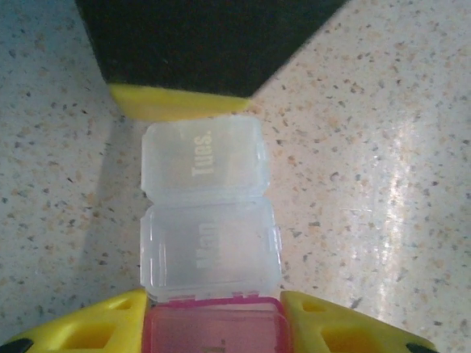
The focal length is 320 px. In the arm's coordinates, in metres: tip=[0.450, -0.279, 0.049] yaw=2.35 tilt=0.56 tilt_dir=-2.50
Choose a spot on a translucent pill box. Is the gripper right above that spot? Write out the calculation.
Translucent pill box: pixel (208, 203)
Spot straight below the gripper: (216, 308)
Error right in the picture ≈ -0.003 m
Error up in the picture ≈ 0.031 m
Picture right, in the arm's axes = (cos(yaw), sin(yaw)) = (cos(2.35), sin(2.35)) = (-0.703, 0.711)
Picture up, in the arm's axes = (-sin(yaw), cos(yaw)) = (-0.711, -0.703)
Move = error right × picture right + error up × picture up = -0.003 × (-0.703, 0.711) + 0.031 × (-0.711, -0.703) = (-0.020, -0.024) m
Target = tip + move = (0.450, -0.279) + (-0.020, -0.024) = (0.430, -0.303) m
Distance to move = √((-0.020)² + (-0.024)²) = 0.031 m
Lined up (within 0.02 m)? 0.031 ≥ 0.02, so no
